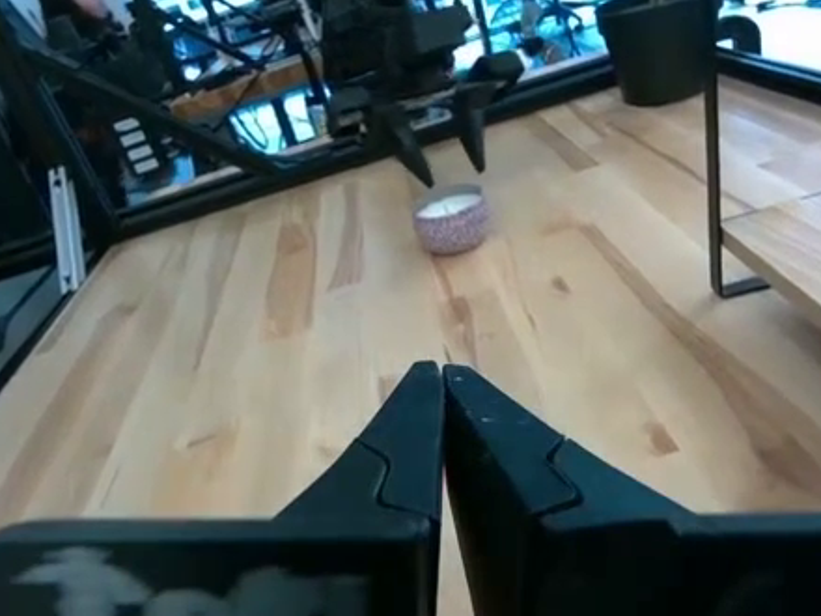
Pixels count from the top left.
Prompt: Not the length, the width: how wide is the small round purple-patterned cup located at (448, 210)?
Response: 5.6cm

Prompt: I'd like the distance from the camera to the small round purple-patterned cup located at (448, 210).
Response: 46.5cm

